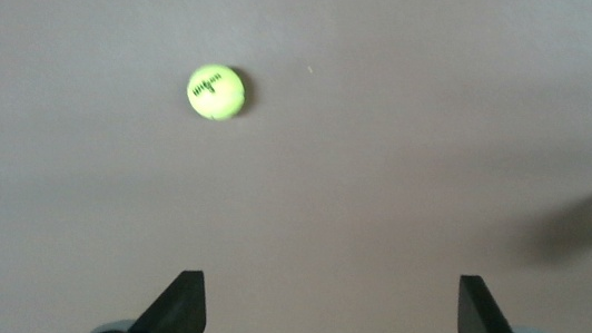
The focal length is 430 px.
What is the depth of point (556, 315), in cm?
63.0
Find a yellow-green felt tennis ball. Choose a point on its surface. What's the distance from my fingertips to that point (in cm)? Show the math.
Where the fingertips would meet: at (332, 299), depth ~ 16.4 cm
Yellow-green felt tennis ball: at (216, 89), depth ~ 53.2 cm
Forward = object depth - fingertip depth = 53.2 - 16.4 = 36.8 cm
Right of the fingertips ~ -16.6 cm
Down from the fingertips ~ -12.0 cm
Straight-line distance = sqrt(forward**2 + right**2 + down**2) = sqrt(36.8**2 + (-16.6)**2 + (-12.0)**2) = 42.1 cm
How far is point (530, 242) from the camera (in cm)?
61.3
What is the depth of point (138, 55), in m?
0.586
